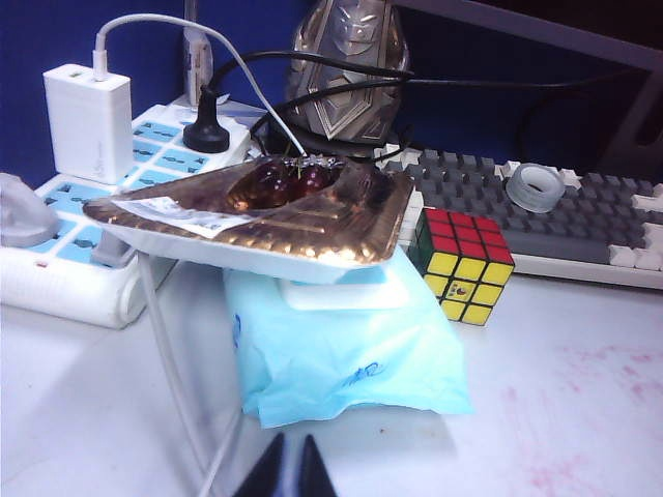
Q: Would pushing the power strip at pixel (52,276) to the left, as seen from the camera, move it toward the puzzle cube at pixel (459,251)?
A: no
Q: If someone viewed this photo upside down, would the blue pack look lower than the power strip to them?
A: no
Q: Working rightmost-first in the camera view, which should be grasped before the other, the puzzle cube at pixel (459,251) or the power strip?
A: the puzzle cube
